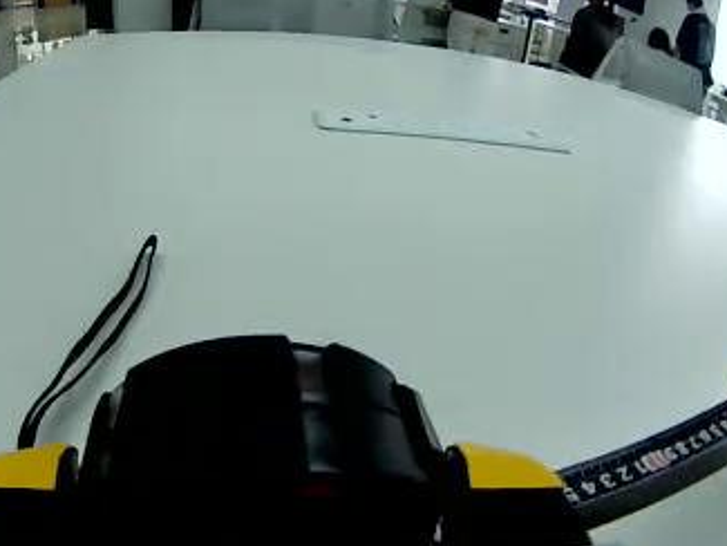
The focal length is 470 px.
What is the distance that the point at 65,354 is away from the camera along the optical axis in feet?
0.566

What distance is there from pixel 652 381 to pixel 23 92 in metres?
0.680

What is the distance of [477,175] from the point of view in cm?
39.4

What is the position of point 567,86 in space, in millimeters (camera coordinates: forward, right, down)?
(884, 449, -379)

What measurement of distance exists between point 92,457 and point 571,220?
1.192 feet

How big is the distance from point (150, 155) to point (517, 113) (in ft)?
1.587

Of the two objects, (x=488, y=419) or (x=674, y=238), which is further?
(x=674, y=238)

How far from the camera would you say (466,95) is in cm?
62.7

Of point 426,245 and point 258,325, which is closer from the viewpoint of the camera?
point 258,325

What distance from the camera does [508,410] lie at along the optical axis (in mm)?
194

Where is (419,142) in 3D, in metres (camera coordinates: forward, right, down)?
(0.440, 0.056, -0.124)

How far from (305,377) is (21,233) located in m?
0.243

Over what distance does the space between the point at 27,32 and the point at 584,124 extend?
5.395 metres

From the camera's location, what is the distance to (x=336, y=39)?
883 mm

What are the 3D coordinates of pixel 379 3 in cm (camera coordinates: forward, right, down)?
(95.0, 5.6, -60.7)

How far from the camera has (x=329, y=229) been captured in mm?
287

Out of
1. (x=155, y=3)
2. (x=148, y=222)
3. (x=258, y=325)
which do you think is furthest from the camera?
(x=155, y=3)

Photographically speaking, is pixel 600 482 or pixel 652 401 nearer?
pixel 600 482

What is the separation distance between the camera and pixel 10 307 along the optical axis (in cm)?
18.3

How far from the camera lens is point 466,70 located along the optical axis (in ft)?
2.615

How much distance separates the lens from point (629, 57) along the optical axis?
123.0 cm

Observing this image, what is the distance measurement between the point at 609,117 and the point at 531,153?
389 millimetres

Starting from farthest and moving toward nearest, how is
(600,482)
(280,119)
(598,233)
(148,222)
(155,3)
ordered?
(155,3) → (280,119) → (598,233) → (148,222) → (600,482)
